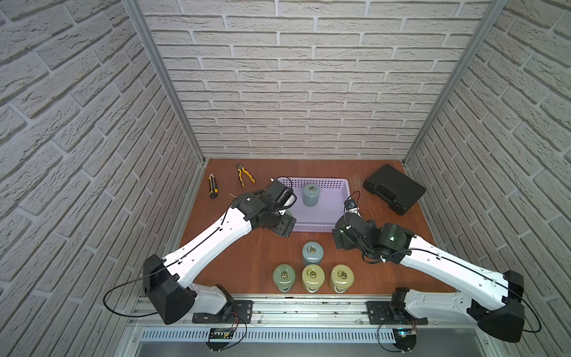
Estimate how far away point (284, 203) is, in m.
0.61
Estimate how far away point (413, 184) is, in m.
1.06
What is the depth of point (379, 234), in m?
0.52
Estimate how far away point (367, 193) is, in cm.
108.8
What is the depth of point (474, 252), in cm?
80.3
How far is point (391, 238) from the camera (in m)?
0.49
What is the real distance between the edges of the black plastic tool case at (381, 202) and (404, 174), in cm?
20.7
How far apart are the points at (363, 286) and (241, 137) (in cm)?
90.0
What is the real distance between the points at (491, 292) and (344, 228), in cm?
29.5
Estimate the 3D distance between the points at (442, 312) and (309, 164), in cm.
85.5
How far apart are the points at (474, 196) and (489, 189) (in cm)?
6.4
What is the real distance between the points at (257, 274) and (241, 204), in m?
0.45
